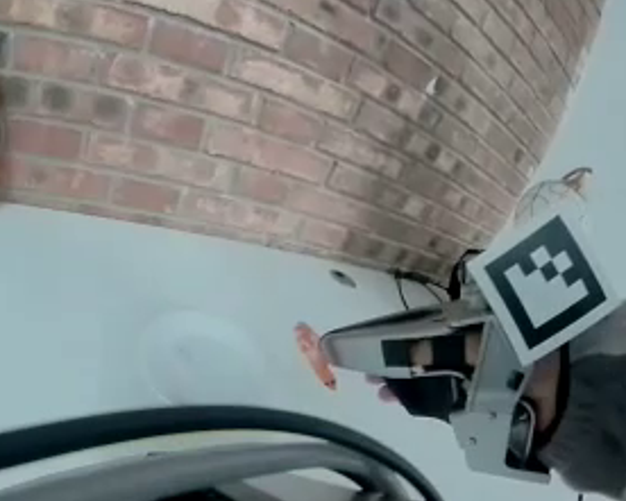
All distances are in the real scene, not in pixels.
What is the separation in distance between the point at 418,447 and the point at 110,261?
464mm

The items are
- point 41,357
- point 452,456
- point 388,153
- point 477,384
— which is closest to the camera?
point 477,384

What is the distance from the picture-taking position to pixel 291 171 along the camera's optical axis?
61.3 centimetres

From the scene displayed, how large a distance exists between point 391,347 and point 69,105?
0.476m

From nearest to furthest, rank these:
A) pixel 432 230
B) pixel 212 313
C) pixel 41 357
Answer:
pixel 41 357 → pixel 212 313 → pixel 432 230

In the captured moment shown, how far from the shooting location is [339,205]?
707 millimetres

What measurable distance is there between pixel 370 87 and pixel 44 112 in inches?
20.45

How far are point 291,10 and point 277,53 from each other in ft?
0.217

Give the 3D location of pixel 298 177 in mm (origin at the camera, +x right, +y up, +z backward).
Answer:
(-23, 128, -626)

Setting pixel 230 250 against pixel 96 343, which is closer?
pixel 96 343

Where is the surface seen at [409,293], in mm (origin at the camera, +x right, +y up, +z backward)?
(233, -99, -868)

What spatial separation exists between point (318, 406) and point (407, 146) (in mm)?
536

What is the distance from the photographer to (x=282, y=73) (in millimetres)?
513

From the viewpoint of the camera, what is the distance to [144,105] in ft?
1.409

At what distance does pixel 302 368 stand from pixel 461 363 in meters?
0.239

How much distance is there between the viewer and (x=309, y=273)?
2.211 ft

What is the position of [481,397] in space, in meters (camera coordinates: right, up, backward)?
(0.105, -0.082, -0.201)

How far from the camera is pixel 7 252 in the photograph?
30.1 centimetres

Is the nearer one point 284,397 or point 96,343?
point 96,343

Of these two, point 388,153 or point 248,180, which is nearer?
point 248,180

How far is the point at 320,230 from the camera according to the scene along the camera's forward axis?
72.1 cm

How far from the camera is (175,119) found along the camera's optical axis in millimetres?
463

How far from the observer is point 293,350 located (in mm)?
442
